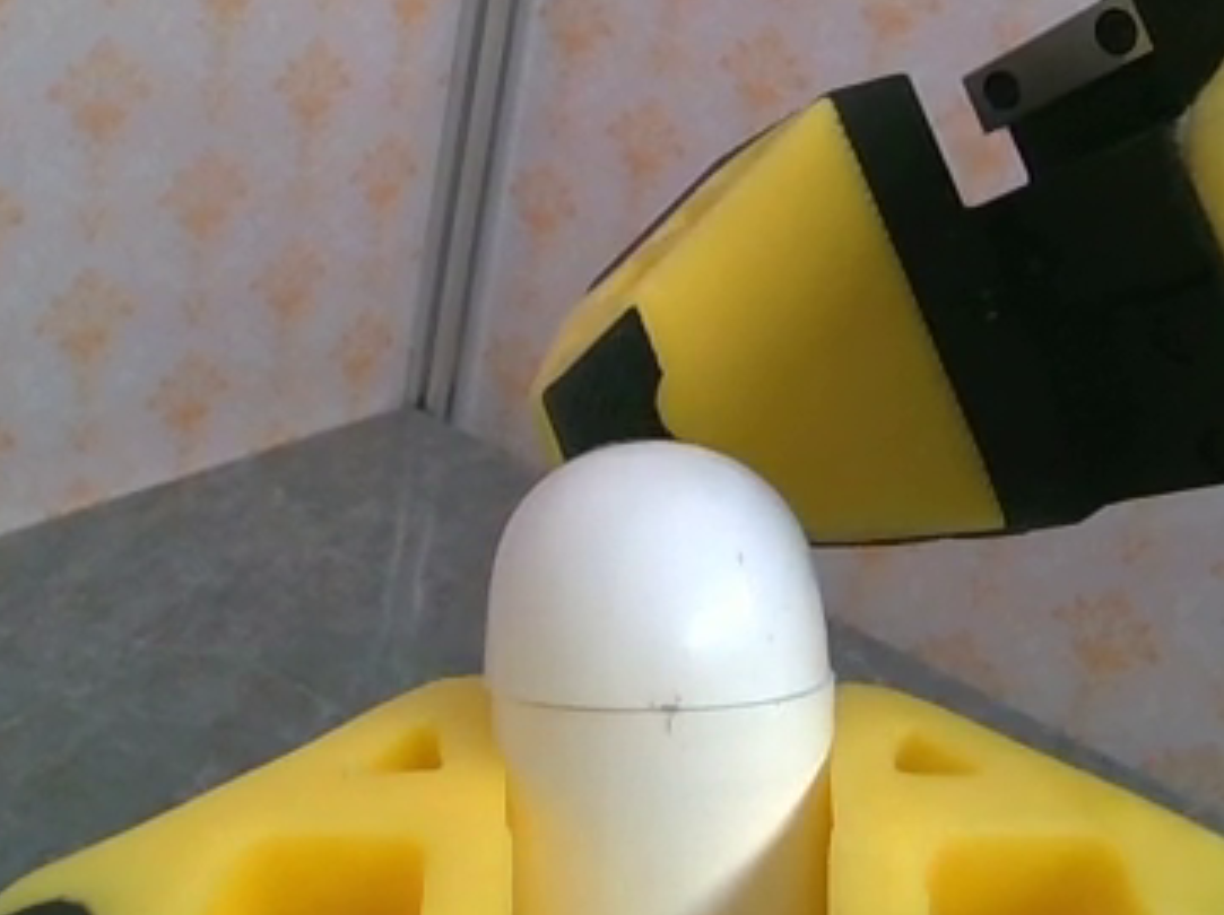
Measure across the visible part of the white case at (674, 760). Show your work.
Real size ≈ 1.8 cm
Edges: (506, 760), (825, 760)
Apparent size = 825 - 506 = 319 px
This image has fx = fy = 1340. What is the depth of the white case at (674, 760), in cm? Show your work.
Distance = focal length × real size / apparent size = 1340 × 1.8 / 319 = 7.6 cm
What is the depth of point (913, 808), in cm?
7.1
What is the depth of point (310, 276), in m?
0.850
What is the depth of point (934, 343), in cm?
16.2
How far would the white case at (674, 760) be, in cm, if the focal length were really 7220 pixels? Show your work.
Distance = focal length × real size / apparent size = 7220 × 1.8 / 319 = 40.7 cm
